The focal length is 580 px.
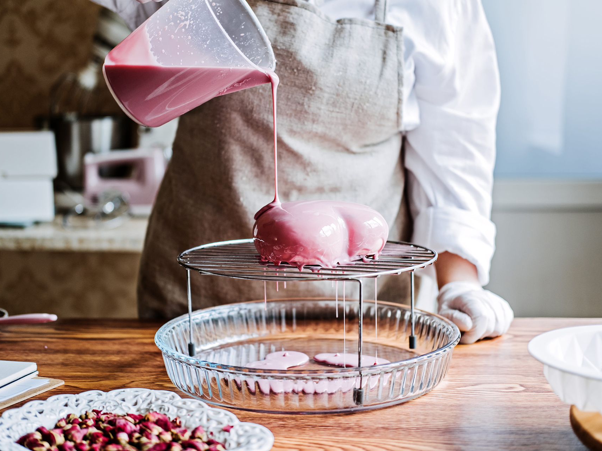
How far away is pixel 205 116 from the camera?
3.46 ft

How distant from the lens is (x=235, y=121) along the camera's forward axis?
104 centimetres

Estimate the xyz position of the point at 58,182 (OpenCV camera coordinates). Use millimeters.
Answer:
(-917, -162, 2187)

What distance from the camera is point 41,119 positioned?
7.05 feet

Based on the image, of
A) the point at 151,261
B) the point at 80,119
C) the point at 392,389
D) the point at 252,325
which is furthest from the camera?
the point at 80,119

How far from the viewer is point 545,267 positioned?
2176mm

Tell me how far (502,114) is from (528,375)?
163 cm

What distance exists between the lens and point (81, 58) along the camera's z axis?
237cm

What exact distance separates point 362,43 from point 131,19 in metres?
0.44

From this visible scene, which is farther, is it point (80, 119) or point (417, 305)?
point (80, 119)

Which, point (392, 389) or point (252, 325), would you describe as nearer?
point (392, 389)

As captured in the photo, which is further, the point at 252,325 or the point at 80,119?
the point at 80,119

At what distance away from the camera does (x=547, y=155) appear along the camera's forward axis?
217cm

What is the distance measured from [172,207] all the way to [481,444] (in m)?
0.75

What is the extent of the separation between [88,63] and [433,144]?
62.6 inches

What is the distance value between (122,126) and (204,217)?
4.13ft

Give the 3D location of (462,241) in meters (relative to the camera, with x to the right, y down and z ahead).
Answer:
(0.28, 0.03, 1.02)

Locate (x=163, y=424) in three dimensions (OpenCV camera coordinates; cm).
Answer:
(-13, 19, 57)

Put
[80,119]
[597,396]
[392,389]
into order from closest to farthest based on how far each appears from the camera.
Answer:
[597,396], [392,389], [80,119]

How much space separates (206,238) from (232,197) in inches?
3.9

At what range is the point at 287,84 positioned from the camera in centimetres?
101

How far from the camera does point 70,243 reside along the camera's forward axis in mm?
1763

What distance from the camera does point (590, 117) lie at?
2.12m
